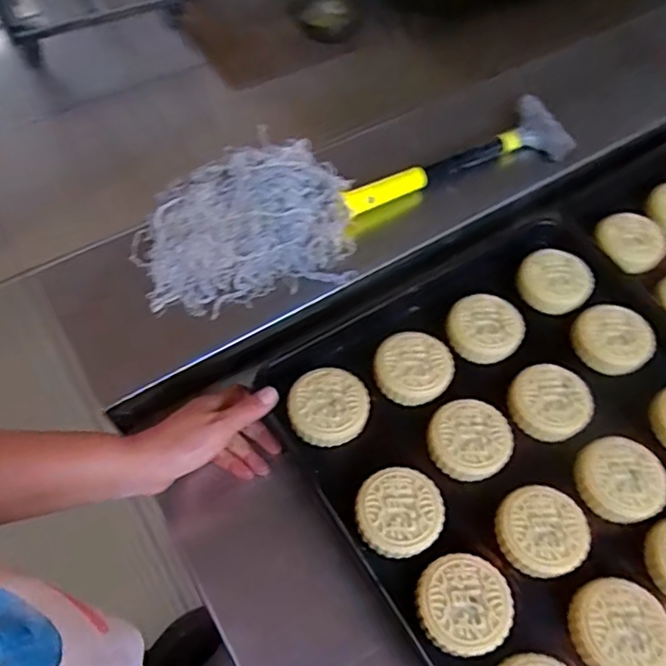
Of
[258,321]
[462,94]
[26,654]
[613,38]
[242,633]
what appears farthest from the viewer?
[613,38]

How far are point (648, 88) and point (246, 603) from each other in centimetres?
79.7

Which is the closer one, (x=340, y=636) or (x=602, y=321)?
(x=340, y=636)

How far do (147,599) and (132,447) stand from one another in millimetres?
915

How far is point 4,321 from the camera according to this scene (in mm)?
1666

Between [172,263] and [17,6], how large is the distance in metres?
2.385

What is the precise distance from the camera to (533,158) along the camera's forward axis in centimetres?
71.2

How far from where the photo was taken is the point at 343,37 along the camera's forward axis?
8.476 feet

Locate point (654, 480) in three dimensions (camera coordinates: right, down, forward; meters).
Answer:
(0.280, 0.129, 0.508)

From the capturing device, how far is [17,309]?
1.618 m

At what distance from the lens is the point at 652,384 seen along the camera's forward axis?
1.885ft

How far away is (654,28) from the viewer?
0.825 m

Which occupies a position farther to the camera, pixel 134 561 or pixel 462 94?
pixel 134 561

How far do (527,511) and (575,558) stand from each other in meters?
0.050

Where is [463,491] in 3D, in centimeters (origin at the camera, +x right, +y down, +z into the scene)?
(11.7, 14.2, 52.1)

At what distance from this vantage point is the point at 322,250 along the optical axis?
59.4 centimetres

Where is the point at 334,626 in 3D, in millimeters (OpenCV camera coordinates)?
(1, 242, 481)

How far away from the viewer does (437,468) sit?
528 millimetres

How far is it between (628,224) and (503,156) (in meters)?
0.162

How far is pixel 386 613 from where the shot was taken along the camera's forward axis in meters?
0.482

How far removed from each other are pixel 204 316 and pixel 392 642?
0.329m

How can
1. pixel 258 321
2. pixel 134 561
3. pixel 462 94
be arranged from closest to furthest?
1. pixel 258 321
2. pixel 462 94
3. pixel 134 561
